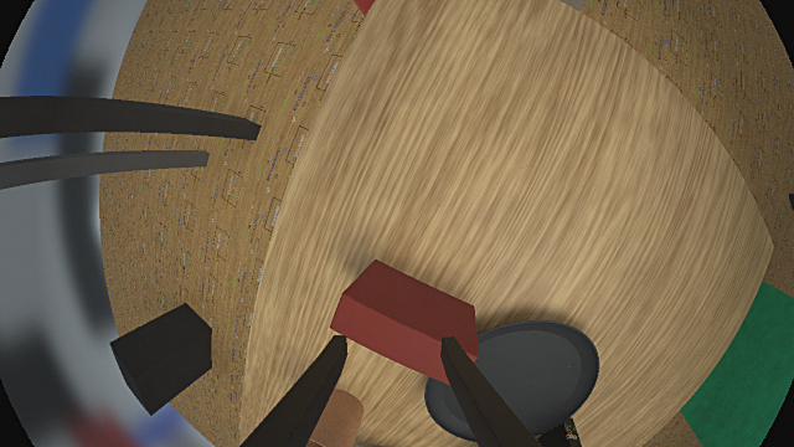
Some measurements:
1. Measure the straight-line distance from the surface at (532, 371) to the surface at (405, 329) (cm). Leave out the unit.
18.8
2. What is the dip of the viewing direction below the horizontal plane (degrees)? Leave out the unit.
74
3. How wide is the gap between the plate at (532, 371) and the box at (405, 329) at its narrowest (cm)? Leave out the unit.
0.5
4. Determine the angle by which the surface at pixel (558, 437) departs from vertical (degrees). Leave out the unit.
0
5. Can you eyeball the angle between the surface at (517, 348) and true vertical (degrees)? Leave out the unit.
90
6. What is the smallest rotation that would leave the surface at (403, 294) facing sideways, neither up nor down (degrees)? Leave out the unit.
0
